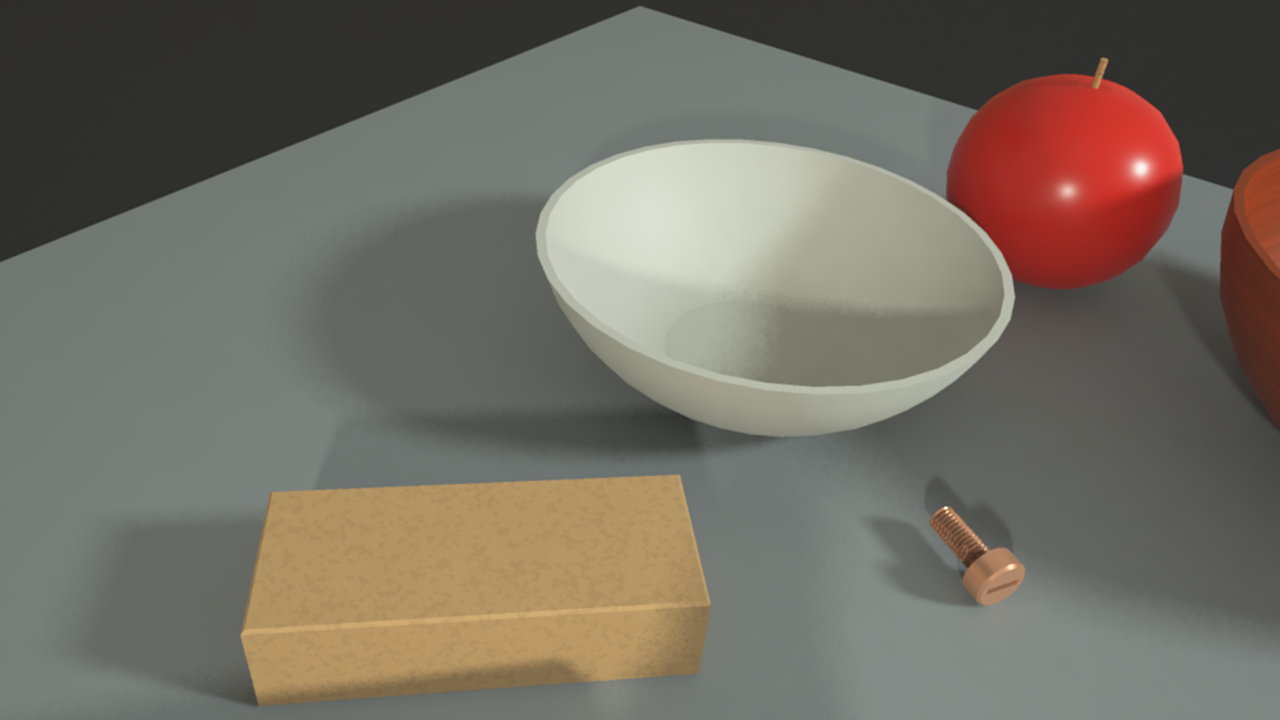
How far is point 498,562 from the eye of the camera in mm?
233

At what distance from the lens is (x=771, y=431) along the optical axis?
11.23 inches

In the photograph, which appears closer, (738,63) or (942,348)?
(942,348)

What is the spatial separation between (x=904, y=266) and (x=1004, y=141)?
5.8 cm

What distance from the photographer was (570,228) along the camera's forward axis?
0.337 meters

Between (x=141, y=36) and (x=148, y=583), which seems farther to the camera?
(x=141, y=36)

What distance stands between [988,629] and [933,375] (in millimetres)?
67

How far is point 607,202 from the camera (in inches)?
13.99

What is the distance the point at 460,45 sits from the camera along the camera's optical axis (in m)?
2.690

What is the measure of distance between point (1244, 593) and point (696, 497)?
0.153m

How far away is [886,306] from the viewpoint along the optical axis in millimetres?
355

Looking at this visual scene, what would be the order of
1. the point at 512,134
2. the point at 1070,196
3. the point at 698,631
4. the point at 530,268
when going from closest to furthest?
the point at 698,631
the point at 1070,196
the point at 530,268
the point at 512,134

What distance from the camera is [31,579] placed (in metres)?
0.252

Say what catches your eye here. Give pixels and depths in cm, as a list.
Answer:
- bowl (771, 283): 37.5 cm

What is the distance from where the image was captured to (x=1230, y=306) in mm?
305

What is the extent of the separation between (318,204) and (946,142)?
0.299 meters

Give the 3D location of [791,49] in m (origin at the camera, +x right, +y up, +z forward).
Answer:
(0.426, 0.874, 2.854)

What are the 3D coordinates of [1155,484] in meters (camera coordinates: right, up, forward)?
(0.159, -0.038, 0.312)
